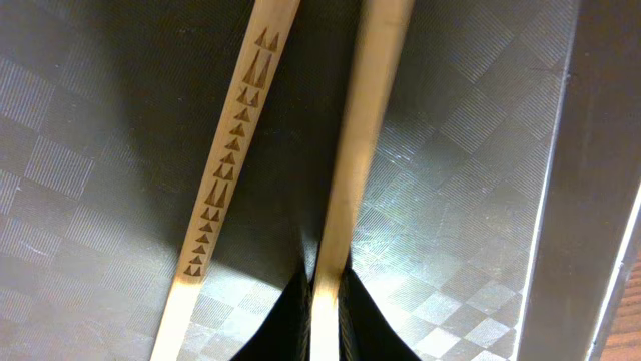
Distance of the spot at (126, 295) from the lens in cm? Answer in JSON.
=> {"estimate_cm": 9.4}
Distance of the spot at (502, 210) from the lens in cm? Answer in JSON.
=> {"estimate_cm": 9.1}
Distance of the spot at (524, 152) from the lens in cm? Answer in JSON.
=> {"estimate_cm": 8.3}
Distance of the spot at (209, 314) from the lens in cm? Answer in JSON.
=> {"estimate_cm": 10.0}
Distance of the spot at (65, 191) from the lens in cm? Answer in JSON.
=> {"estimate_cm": 7.9}
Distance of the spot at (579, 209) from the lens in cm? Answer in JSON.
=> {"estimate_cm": 8.9}
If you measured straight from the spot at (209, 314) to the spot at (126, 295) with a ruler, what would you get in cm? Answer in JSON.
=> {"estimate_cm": 2.5}
